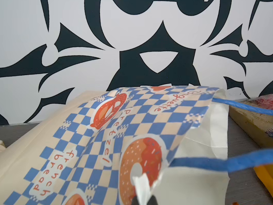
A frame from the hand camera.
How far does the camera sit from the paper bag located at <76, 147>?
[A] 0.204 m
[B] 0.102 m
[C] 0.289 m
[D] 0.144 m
A
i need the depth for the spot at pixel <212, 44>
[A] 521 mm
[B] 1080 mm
A
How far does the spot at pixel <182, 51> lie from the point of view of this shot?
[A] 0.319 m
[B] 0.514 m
B
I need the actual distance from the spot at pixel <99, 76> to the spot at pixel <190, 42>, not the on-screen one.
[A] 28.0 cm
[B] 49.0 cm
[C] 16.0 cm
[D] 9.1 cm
A
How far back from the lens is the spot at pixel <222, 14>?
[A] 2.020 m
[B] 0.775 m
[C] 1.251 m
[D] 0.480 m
D
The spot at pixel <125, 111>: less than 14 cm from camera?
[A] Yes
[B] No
B
